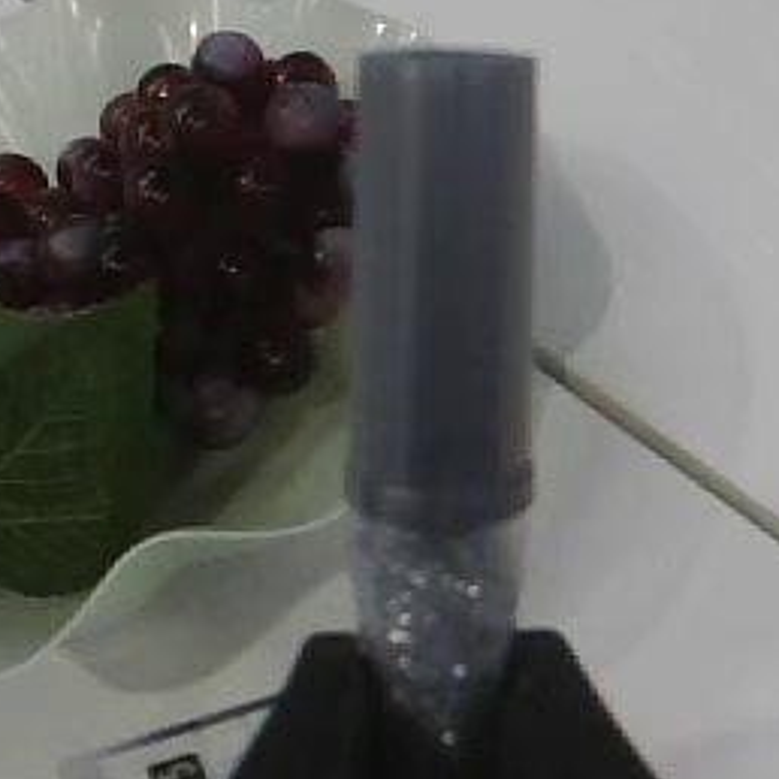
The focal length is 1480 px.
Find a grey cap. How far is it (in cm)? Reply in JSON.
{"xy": [445, 158], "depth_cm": 9.9}
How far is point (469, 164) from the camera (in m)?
0.10
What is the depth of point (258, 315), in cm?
34.6
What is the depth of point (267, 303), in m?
0.35
